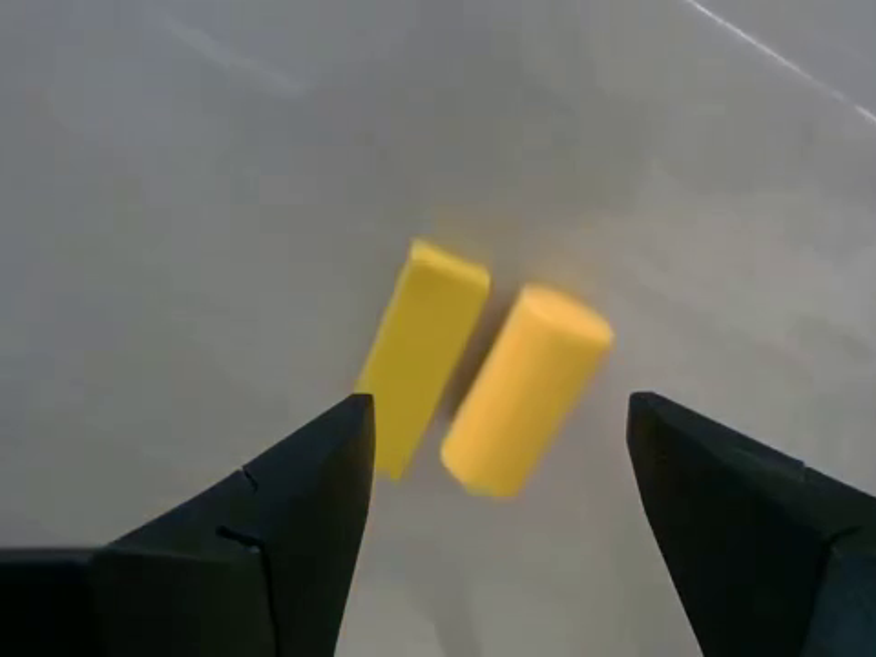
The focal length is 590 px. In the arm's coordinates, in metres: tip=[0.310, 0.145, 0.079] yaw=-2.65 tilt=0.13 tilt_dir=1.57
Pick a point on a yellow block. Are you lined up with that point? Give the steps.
Yellow block: pixel (555, 340)
Going straight down, the gripper lands at: (511, 258)
Offset right in the picture ≈ 0.013 m
Offset up in the picture ≈ -0.012 m
Picture right, in the arm's axes = (cos(yaw), sin(yaw)) = (cos(-2.65), sin(-2.65)) = (-0.882, -0.472)
Picture up, in the arm's axes = (-sin(yaw), cos(yaw)) = (0.472, -0.882)
Move = offset right · picture right + offset up · picture up = 0.013 · (-0.882, -0.472) + (-0.012) · (0.472, -0.882) = (-0.017, 0.004) m
Goal = tip + move = (0.310, 0.145) + (-0.017, 0.004) = (0.293, 0.149) m
Distance to move = √((-0.017)² + 0.004²) = 0.017 m
Lined up (within 0.02 m)? 0.017 < 0.02, so yes
